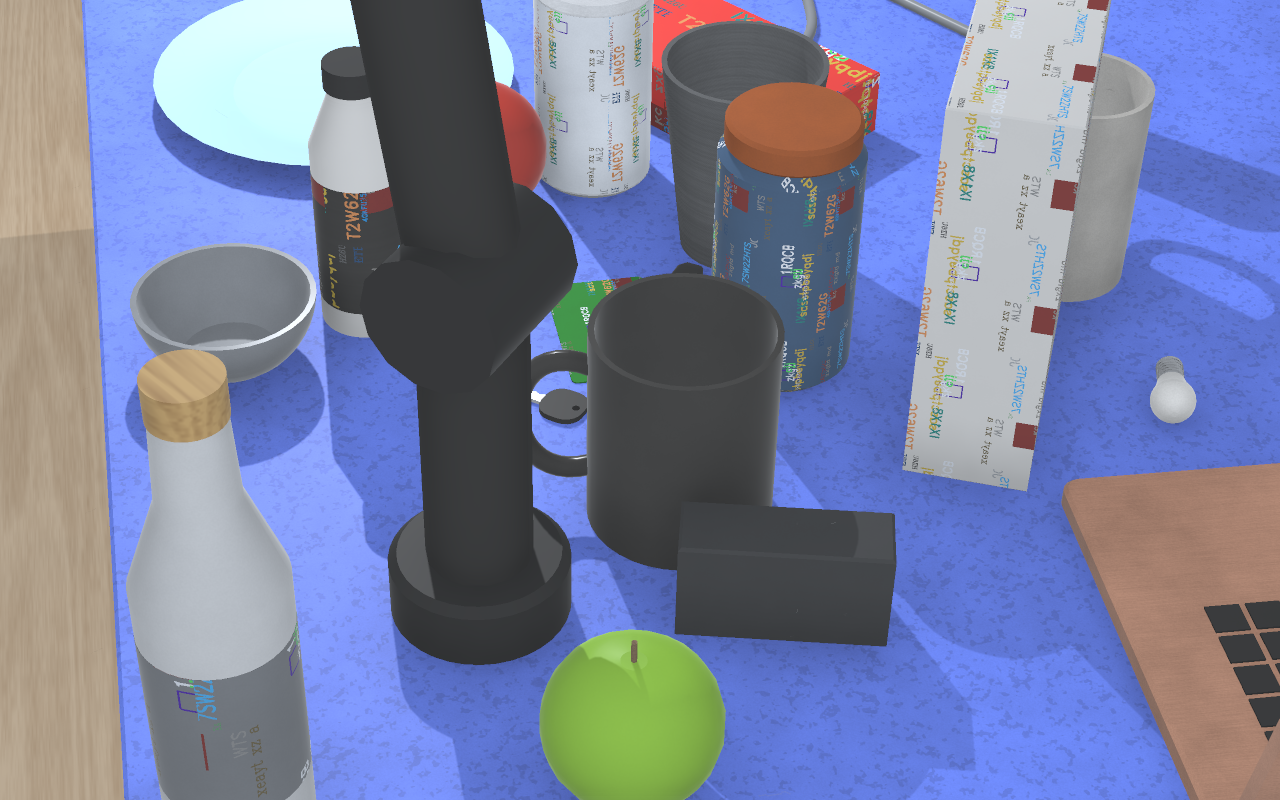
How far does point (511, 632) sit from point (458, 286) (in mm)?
183

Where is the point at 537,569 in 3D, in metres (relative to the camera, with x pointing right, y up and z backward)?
(-0.045, -0.074, -0.976)

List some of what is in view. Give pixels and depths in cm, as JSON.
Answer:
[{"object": "box", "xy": [1002, 236], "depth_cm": 99.2}, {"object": "bowl", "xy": [227, 305], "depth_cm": 116.6}]

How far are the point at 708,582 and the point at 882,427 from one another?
180 millimetres

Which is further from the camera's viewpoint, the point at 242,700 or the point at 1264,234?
the point at 1264,234

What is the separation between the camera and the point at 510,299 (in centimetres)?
86.7

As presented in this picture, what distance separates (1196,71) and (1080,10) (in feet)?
1.292

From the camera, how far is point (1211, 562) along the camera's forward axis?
102.2 centimetres

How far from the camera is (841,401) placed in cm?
112.9

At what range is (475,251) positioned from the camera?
2.828ft

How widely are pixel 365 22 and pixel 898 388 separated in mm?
419

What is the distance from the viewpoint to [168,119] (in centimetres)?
132.9

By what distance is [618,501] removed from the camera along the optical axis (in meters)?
1.017

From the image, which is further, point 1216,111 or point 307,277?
point 1216,111

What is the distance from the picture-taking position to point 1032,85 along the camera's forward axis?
3.205 feet

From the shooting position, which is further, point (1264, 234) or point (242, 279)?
point (1264, 234)

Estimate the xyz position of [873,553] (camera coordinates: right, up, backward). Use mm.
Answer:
(101, -66, -962)

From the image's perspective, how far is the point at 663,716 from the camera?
87.2 centimetres
